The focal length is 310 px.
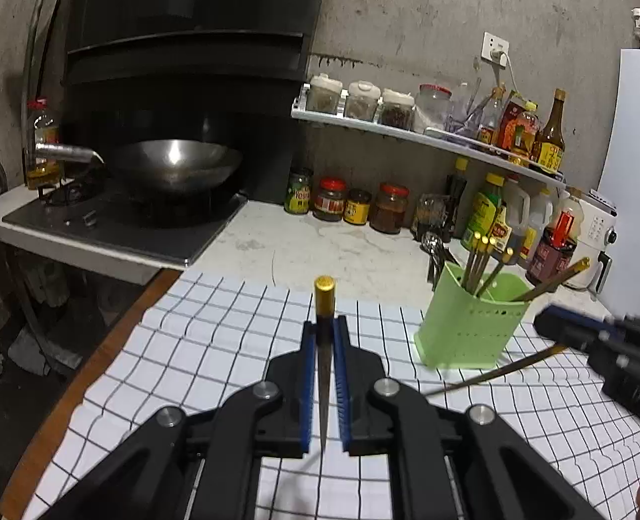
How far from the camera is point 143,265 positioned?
521mm

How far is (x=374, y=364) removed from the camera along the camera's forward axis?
3.71 inches

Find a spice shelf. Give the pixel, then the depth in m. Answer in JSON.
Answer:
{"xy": [421, 131], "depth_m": 0.683}

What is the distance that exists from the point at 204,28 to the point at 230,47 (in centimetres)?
10.0

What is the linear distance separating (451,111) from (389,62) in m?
0.217

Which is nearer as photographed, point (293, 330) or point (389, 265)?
point (293, 330)

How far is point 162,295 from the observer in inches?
17.44

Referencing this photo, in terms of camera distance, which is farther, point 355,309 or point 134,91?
point 134,91

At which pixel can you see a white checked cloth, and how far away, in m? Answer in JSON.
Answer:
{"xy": [202, 349], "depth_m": 0.362}

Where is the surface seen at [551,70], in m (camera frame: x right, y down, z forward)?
(0.729, -0.596, 0.619)

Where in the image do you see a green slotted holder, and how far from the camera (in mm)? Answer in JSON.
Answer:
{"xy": [469, 320], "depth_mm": 364}

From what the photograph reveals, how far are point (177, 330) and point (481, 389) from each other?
43.4cm

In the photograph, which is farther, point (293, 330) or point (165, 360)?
point (293, 330)

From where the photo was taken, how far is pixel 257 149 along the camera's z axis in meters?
0.822

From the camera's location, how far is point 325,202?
82.1 centimetres

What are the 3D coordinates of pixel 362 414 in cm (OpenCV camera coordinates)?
(1.1, 4.1, 7.4)

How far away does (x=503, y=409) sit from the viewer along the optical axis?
33.8 centimetres

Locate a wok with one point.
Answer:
(175, 167)

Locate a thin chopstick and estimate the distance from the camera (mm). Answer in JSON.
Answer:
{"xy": [324, 300], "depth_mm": 111}

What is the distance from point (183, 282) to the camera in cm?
48.7

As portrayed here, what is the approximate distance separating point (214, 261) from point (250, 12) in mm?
649

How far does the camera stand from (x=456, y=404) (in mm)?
345
